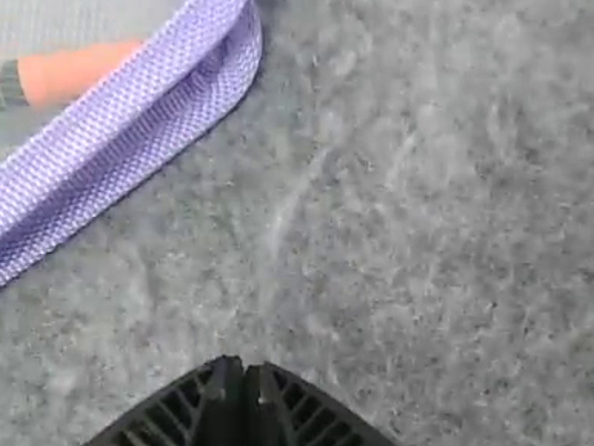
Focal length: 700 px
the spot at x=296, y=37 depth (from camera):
15.3 cm
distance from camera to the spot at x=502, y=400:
13.6 cm
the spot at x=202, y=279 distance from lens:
14.5 cm
